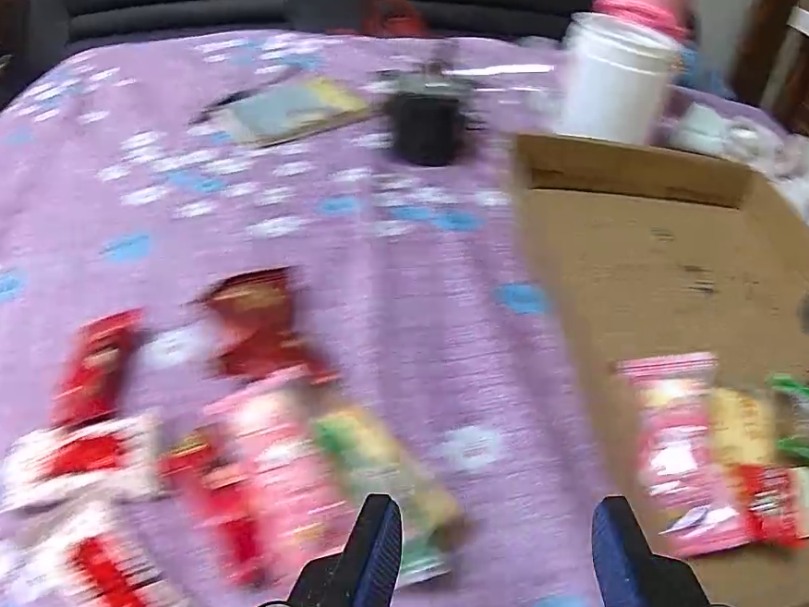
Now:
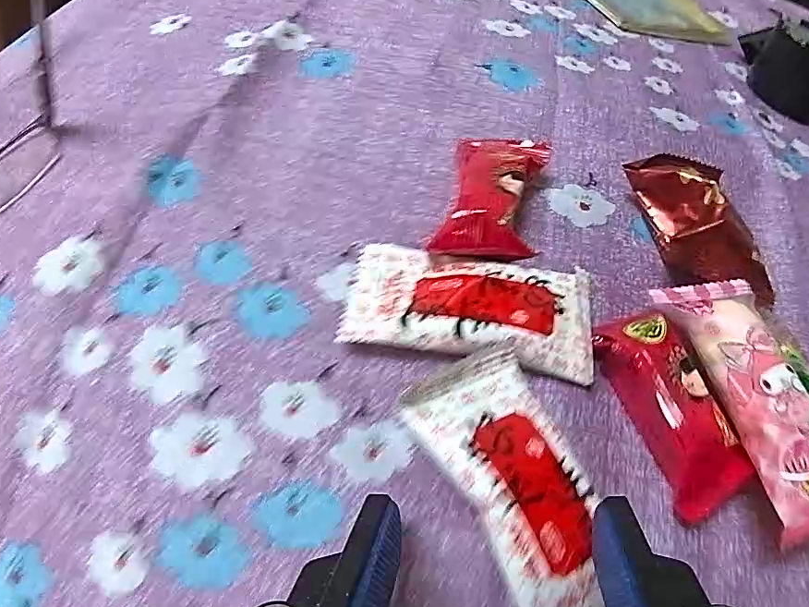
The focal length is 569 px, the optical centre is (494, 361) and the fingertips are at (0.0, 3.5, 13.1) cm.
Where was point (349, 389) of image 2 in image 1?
[19, 541]
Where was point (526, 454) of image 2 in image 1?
[98, 560]
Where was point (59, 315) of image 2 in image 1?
out of view
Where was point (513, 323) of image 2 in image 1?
[101, 467]
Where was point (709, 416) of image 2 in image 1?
[235, 499]
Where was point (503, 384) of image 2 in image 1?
[90, 515]
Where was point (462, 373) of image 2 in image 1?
[64, 515]
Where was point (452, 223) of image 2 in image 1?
[62, 404]
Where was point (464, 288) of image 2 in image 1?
[68, 452]
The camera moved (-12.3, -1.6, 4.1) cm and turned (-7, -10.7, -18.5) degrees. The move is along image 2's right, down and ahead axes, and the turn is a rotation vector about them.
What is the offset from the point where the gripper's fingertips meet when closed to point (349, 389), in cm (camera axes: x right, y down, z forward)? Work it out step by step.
Match in image 1: (19, 541)
Lens distortion: too large to triangulate
Depth: about 15.0 cm
Right of the camera = (x - centre x) * depth / focal length = (349 - 494) * 15.0 / 569 = -3.8 cm
Down from the camera = (y - centre y) * depth / focal length = (389 - 361) * 15.0 / 569 = 0.7 cm
From the fingertips = (right, down, depth) - fingertips = (-3.8, 0.7, 15.0) - (0.0, 3.5, 13.1) = (-3.8, -2.8, 1.9) cm
Between the fingers? no
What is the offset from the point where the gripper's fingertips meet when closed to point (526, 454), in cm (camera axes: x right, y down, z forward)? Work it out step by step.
Match in image 1: (98, 560)
Lens distortion: too large to triangulate
Depth: about 13.6 cm
Right of the camera = (x - centre x) * depth / focal length = (526 - 494) * 13.6 / 569 = 0.8 cm
Down from the camera = (y - centre y) * depth / focal length = (454 - 361) * 13.6 / 569 = 2.2 cm
From the fingertips = (right, down, depth) - fingertips = (0.8, 2.2, 13.6) - (0.0, 3.5, 13.1) = (0.8, -1.3, 0.5) cm
Between the fingers? maybe
